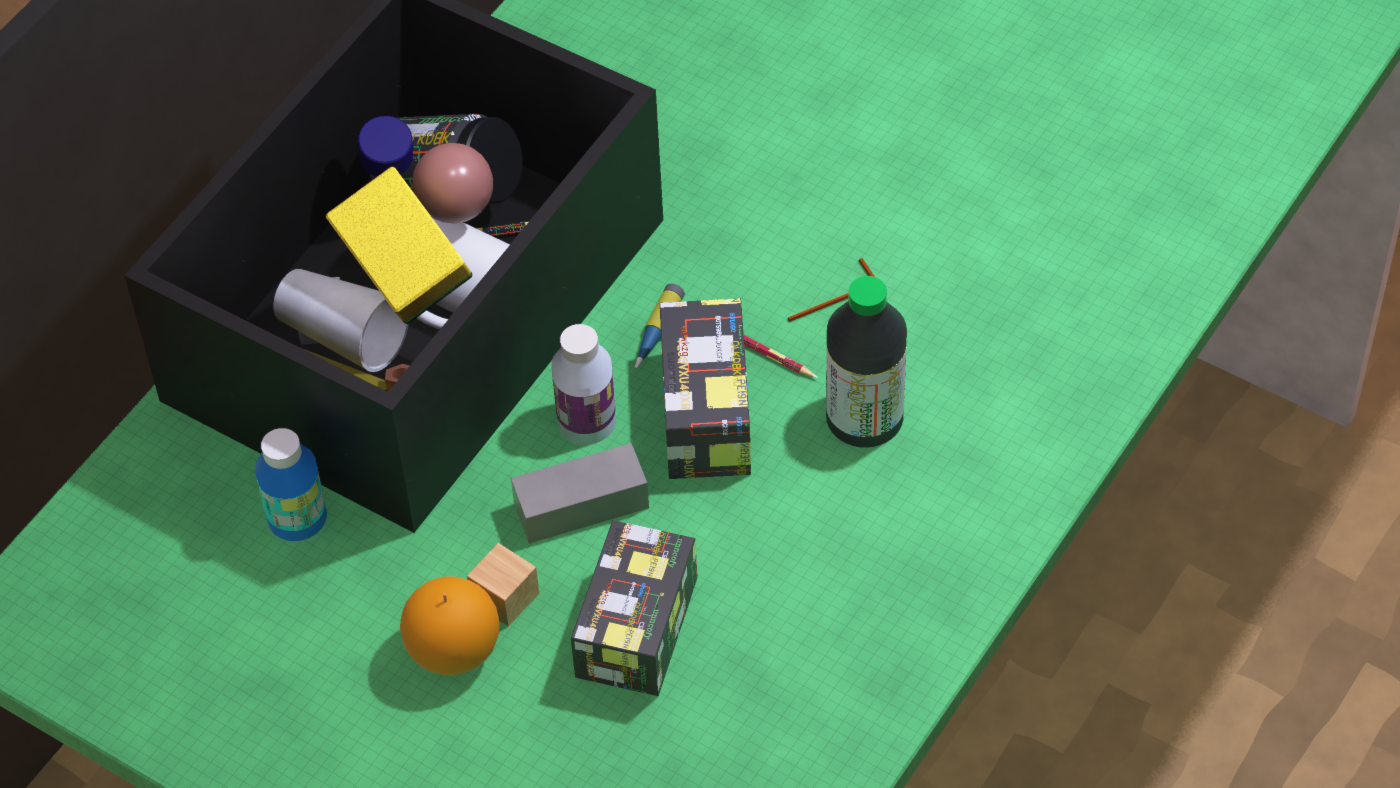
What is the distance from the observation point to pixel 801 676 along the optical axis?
2488 millimetres

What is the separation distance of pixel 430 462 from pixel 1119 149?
69.1cm

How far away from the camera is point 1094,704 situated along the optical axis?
10.665 ft

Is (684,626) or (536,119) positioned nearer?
(684,626)

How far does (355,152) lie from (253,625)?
1.498 ft

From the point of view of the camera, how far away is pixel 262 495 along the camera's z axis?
2.54 meters

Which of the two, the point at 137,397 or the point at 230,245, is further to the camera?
the point at 137,397

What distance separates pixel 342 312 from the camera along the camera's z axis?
2.59 meters

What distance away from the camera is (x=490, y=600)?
2477 millimetres

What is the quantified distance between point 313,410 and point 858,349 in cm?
43.4

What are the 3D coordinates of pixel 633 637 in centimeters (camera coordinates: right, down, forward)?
(-5.1, 18.7, 244.4)

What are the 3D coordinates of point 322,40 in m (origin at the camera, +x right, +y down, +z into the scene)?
(-0.367, -0.343, 3.089)

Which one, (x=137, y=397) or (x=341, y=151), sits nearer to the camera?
(x=341, y=151)

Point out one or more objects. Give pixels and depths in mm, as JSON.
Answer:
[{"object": "bottle", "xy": [865, 366], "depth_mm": 2526}, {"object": "ball", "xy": [453, 182], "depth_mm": 2605}]

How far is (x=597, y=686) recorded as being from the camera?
248.8 centimetres

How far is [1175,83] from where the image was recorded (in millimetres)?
2842

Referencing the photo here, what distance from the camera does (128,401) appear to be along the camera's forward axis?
3.07 metres

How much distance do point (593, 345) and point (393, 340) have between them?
19.0 centimetres
